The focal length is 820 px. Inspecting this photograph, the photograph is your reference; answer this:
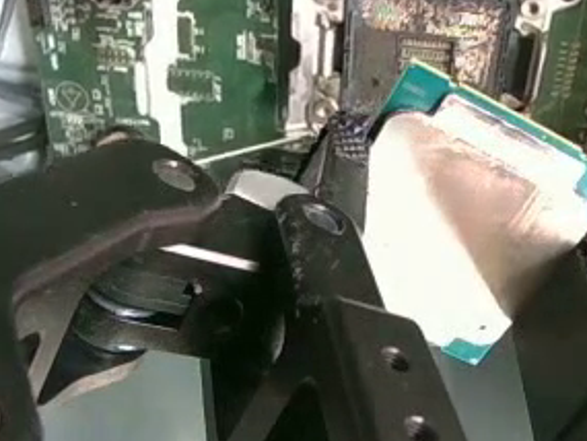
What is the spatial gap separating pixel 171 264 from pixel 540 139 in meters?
0.067

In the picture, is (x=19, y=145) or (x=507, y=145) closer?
(x=507, y=145)

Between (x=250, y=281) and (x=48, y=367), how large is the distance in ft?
0.088

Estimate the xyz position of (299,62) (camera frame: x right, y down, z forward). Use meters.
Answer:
(0.003, -0.056, 0.296)

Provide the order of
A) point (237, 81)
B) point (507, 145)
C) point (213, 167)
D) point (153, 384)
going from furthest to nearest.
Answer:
point (213, 167) > point (237, 81) > point (153, 384) > point (507, 145)

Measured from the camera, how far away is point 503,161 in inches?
5.36

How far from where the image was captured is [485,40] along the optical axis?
289 mm

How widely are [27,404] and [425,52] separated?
25.0 centimetres

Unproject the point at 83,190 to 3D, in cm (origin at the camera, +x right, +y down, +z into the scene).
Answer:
(-2.3, -0.3, 9.6)

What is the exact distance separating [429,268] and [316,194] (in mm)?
32

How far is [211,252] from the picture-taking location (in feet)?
0.350

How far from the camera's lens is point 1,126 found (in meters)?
0.357

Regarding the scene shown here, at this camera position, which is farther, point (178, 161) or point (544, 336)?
point (544, 336)

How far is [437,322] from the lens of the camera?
0.154 meters

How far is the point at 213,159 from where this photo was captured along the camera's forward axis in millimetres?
332

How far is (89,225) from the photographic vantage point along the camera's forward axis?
0.299 feet

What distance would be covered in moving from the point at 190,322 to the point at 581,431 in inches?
2.35

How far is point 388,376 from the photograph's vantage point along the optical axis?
0.268 feet

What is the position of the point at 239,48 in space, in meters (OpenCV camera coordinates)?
(-0.019, -0.062, 0.307)

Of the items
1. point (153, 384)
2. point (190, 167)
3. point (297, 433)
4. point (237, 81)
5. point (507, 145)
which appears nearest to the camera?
point (297, 433)

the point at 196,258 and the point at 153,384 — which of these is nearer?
the point at 196,258

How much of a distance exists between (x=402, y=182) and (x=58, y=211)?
2.57 inches

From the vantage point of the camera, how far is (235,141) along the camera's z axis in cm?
32.7
